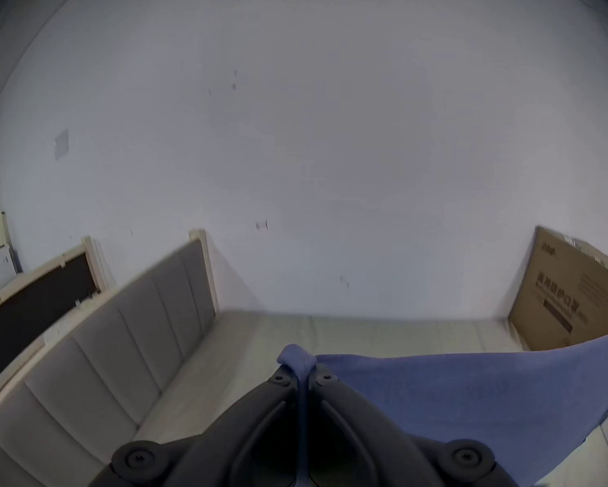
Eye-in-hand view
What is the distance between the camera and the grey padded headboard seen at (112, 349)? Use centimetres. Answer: 40.0
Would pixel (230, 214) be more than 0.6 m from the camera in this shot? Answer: Yes.
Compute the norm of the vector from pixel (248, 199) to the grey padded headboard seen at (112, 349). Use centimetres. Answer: 67.6
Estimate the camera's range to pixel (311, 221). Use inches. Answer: 33.9
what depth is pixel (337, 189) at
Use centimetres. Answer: 81.5
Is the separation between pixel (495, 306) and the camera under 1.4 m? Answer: Yes.
